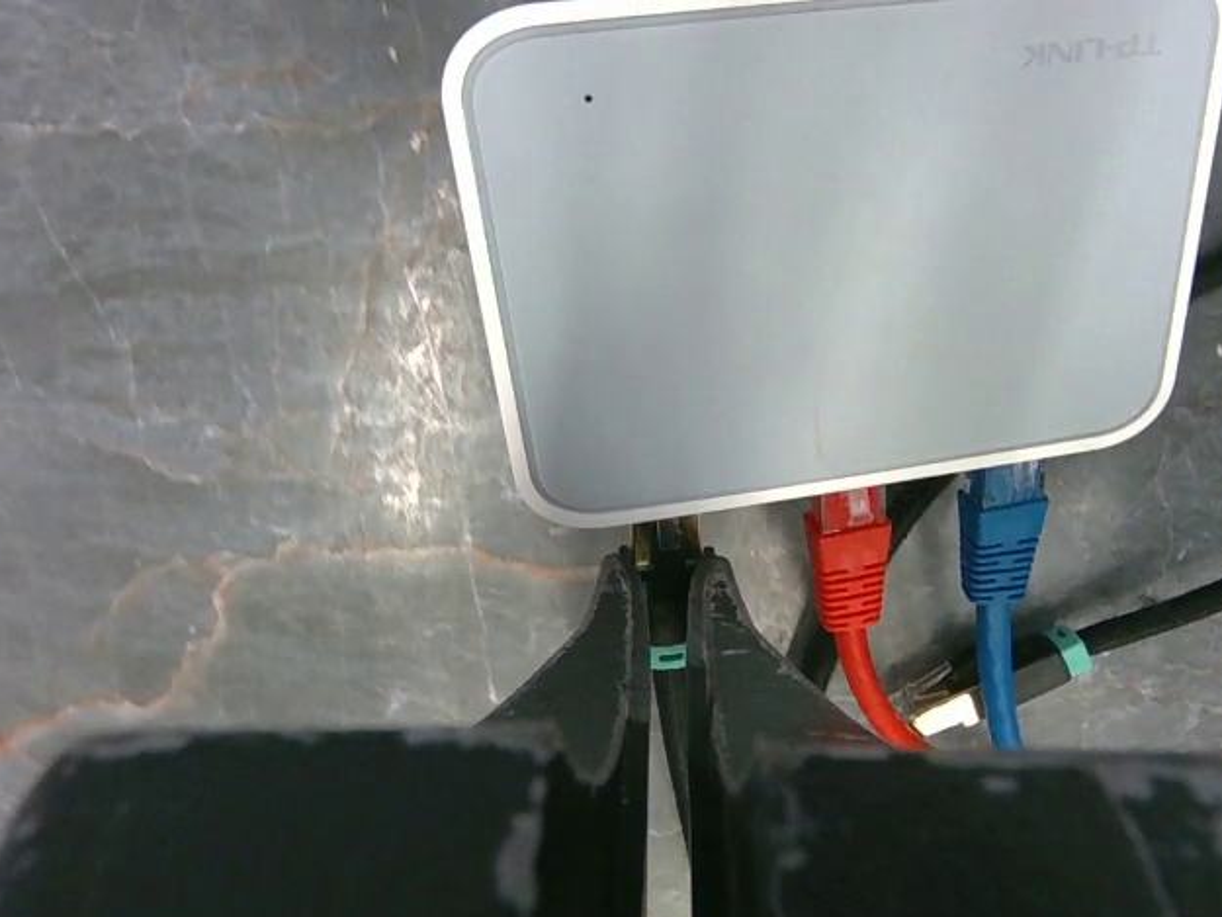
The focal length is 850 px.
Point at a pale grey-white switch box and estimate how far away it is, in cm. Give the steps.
Location: (829, 210)
Edges: (474, 262), (1191, 262)
Apparent size = 1191 − 474 = 717 px
Real size ≈ 10.2 cm
Distance from the camera = focal length × real size / apparent size = 850 × 10.2 / 717 = 12.1 cm
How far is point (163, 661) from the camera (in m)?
0.17
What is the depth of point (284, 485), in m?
0.16
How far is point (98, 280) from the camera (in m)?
0.15
